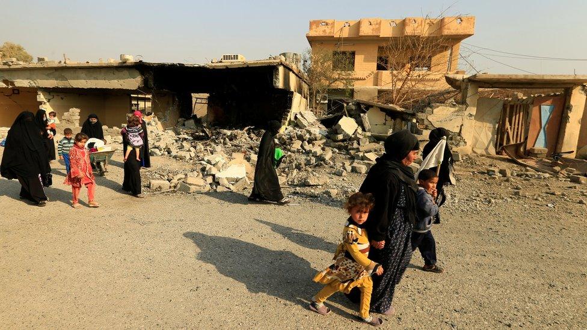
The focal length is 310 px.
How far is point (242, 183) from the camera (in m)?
6.336
